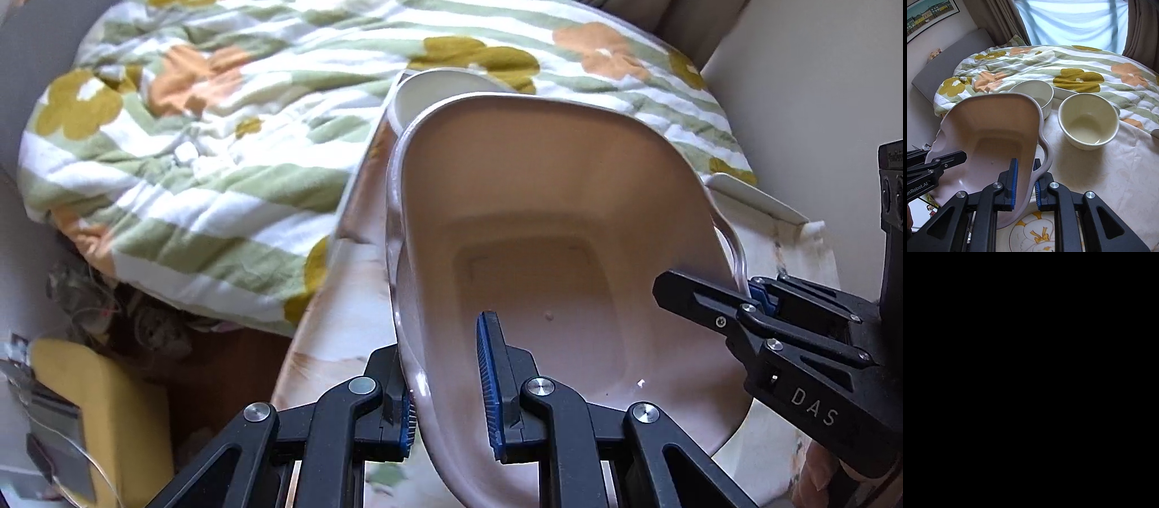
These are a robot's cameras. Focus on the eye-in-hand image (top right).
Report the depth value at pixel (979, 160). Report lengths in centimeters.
16.3
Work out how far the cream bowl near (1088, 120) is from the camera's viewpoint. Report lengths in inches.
8.9
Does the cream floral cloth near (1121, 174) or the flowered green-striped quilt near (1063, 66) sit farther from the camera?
flowered green-striped quilt
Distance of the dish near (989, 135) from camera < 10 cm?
No
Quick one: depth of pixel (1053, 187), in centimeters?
7.2
